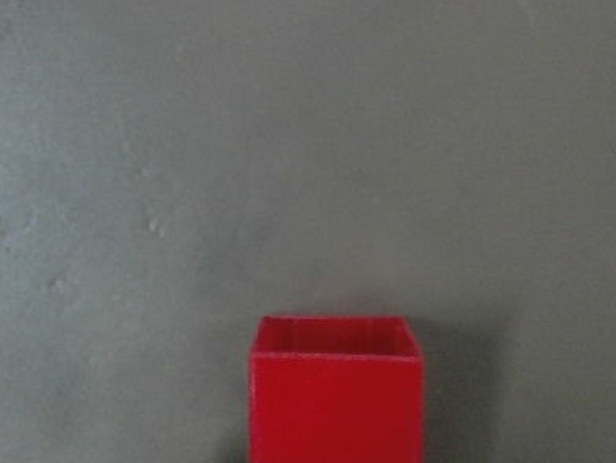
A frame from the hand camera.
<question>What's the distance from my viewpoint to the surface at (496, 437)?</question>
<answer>approx. 15.9 centimeters</answer>
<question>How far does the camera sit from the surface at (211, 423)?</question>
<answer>approx. 16.1 centimeters</answer>
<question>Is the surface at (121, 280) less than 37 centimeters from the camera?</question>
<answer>yes</answer>
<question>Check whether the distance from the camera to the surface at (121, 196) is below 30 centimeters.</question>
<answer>yes</answer>
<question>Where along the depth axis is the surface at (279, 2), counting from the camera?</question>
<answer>approx. 15.1 centimeters</answer>
